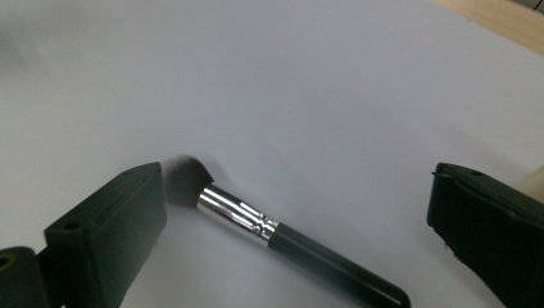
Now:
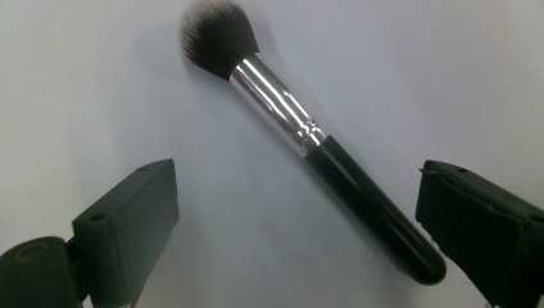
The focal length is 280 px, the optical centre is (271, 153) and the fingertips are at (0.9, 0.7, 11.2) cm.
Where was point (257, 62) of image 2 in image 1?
[213, 188]
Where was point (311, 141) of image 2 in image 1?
[268, 231]
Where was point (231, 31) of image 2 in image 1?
[191, 173]
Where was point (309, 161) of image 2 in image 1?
[270, 246]
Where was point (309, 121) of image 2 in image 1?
[262, 216]
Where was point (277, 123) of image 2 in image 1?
[239, 226]
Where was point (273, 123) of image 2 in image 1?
[237, 228]
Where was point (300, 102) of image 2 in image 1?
[252, 206]
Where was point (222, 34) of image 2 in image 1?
[186, 176]
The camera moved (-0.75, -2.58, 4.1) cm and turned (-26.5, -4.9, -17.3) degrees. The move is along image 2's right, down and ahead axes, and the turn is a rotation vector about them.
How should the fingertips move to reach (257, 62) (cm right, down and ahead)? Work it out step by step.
Same point in image 1: (213, 188)
Lens distortion: small
With the camera's turn undone = (213, 188) rotated by (26.5, 4.9, 17.3) degrees = (247, 40)
Shift in y = 40 - 62 = -22 px
Pixels from centre = 40 - 153 = -113 px
Depth = (focal length * move down - pixels from centre * move ahead) / shift = (280 * (-2.58) - (-113) * 4.1) / (-22) = (-722.4 - (-463.3)) / (-22) = -259.1 / (-22) = 11.8 cm
Right of the camera = (x - centre x) * depth / focal length = (257 - 271) * 11.8 / 280 = -0.6 cm
Down from the camera = (y - centre y) * depth / focal length = (62 - 153) * 11.8 / 280 = -3.8 cm
From the fingertips = (right, down, depth) - fingertips = (-0.6, -3.8, 11.8) - (0.9, 0.7, 11.2) = (-1.5, -4.5, 0.6) cm
Would closing now pinch that exact spot? no
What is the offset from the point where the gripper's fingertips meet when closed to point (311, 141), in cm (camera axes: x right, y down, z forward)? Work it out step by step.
Same point in image 1: (268, 231)
Lens distortion: small
With the camera's turn undone = (268, 231) rotated by (26.5, 4.9, 17.3) degrees = (289, 100)
Shift in y = 100 - 141 = -41 px
Pixels from centre = 100 - 153 = -53 px
Depth = (focal length * move down - pixels from centre * move ahead) / shift = (280 * (-2.58) - (-53) * 4.1) / (-41) = (-722.4 - (-217.3)) / (-41) = -505.1 / (-41) = 12.3 cm
Right of the camera = (x - centre x) * depth / focal length = (311 - 271) * 12.3 / 280 = 1.8 cm
Down from the camera = (y - centre y) * depth / focal length = (141 - 153) * 12.3 / 280 = -0.5 cm
From the fingertips = (right, down, depth) - fingertips = (1.8, -0.5, 12.3) - (0.9, 0.7, 11.2) = (0.9, -1.2, 1.1) cm
Would closing now pinch that exact spot? maybe
